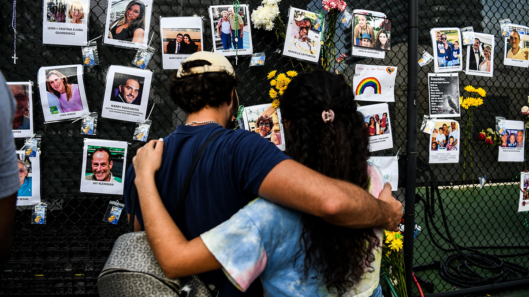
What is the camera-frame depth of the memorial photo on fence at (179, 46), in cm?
199.7
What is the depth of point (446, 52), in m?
2.355
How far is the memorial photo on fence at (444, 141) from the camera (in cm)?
237.1
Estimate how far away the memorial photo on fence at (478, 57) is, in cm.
243.2
